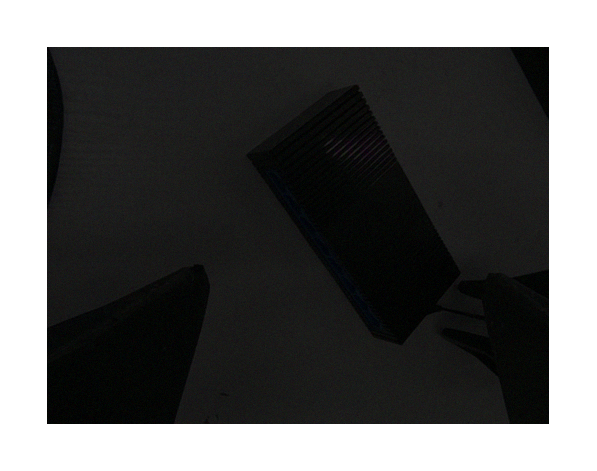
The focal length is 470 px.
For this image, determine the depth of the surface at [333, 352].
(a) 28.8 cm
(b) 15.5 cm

(a)

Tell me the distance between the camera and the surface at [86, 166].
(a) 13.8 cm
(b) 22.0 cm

(b)

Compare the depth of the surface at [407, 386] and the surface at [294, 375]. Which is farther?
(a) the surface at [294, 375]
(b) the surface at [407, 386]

(b)

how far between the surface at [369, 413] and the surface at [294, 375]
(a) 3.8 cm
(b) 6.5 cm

(b)

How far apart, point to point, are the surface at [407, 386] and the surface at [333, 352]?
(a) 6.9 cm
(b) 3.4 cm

(a)

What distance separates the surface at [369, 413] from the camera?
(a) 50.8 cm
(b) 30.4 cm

(b)

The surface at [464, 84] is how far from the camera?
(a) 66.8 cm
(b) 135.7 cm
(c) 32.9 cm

(c)

